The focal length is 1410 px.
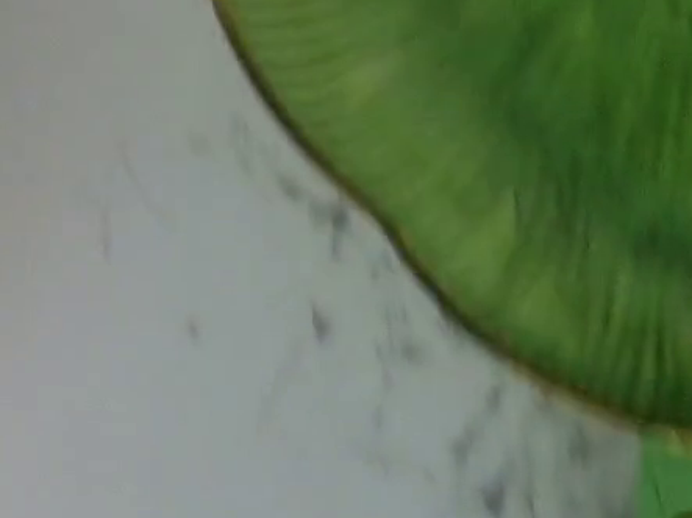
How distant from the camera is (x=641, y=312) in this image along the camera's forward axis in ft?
0.876

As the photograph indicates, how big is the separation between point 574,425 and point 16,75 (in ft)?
0.497

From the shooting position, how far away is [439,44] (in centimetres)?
30.1

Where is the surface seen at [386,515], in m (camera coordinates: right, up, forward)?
(0.008, -0.055, 0.304)

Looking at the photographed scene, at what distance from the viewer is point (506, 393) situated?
0.299m

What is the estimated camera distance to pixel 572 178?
28.8 cm

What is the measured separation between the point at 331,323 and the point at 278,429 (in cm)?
2.6

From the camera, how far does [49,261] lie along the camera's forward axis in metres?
0.337

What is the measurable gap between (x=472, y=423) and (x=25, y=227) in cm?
11.2

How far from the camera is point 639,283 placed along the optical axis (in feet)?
0.892

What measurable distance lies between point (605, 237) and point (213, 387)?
96 millimetres

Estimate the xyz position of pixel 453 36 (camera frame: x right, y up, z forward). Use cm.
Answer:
(2.3, 4.7, 30.2)

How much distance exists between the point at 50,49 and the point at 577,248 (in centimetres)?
13.6

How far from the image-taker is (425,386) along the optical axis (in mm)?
305

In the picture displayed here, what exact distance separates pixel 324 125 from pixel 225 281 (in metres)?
0.056

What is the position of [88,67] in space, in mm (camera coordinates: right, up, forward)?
(-57, 43, 340)

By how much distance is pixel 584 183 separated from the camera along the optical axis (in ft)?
0.942

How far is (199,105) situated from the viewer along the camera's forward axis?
330 millimetres
